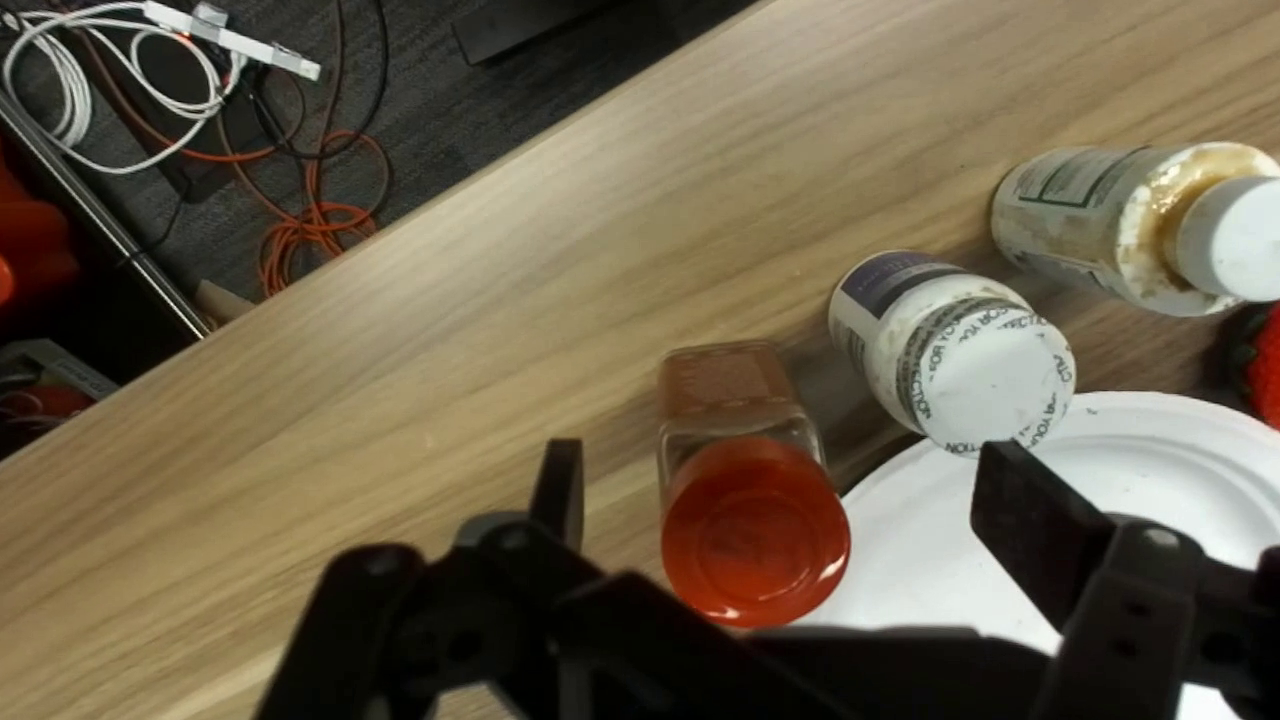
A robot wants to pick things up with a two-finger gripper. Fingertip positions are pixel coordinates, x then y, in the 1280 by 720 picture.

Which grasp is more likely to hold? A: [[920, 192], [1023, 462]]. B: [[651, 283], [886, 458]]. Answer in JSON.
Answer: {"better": "A", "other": "slips"}

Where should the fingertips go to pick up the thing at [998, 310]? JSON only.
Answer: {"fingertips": [[835, 248], [1047, 446]]}

